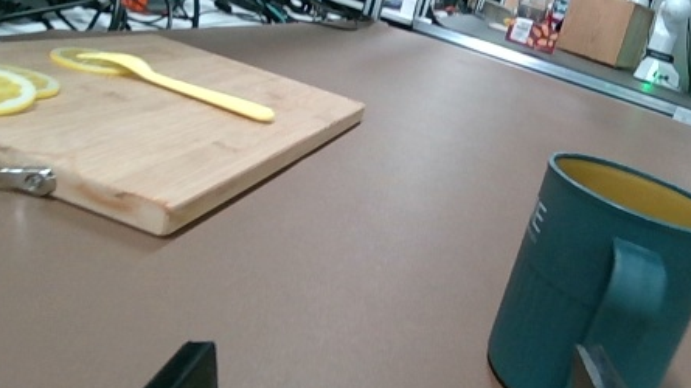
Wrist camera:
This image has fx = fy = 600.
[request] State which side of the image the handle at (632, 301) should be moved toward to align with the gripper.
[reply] left
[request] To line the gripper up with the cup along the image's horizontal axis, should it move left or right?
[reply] right
